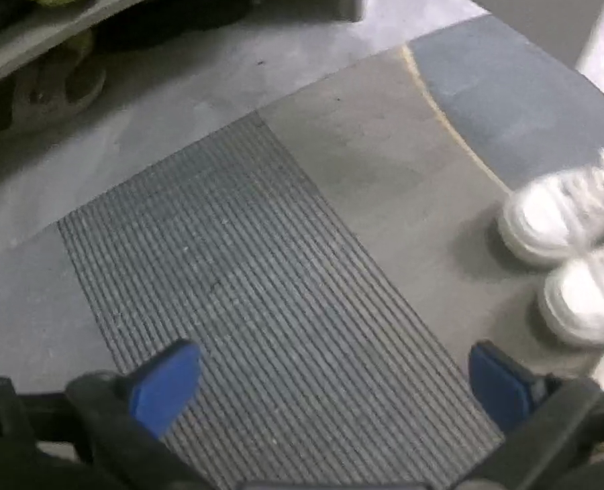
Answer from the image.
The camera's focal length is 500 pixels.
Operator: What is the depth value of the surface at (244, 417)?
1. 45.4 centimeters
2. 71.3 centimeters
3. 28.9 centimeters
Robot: 1. 45.4 centimeters
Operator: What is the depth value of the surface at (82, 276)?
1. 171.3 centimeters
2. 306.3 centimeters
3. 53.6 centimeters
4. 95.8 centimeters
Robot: 3. 53.6 centimeters
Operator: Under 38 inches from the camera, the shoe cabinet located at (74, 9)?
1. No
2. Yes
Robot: 2. Yes
